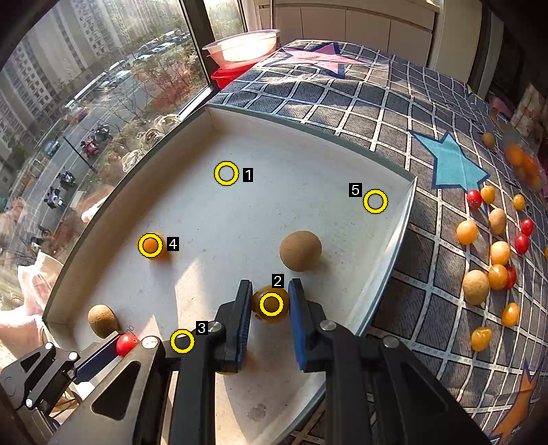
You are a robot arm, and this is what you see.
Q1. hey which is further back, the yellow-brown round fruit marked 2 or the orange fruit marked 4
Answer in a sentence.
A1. Of the yellow-brown round fruit marked 2 and the orange fruit marked 4, the more remote from the camera is the orange fruit.

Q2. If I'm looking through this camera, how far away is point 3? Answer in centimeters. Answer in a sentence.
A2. Relative to the camera, point 3 sits at a depth of 7.2 cm.

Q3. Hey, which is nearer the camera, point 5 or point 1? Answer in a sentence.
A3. Comparing how far point 5 and point 1 are from the camera, the nearer is point 5.

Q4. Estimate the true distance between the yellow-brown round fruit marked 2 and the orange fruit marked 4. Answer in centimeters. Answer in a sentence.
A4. The distance from the yellow-brown round fruit marked 2 to the orange fruit marked 4 is 9.6 cm.

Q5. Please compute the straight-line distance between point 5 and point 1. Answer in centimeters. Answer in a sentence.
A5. As the crow flies, point 5 to point 1 is 12.7 cm.

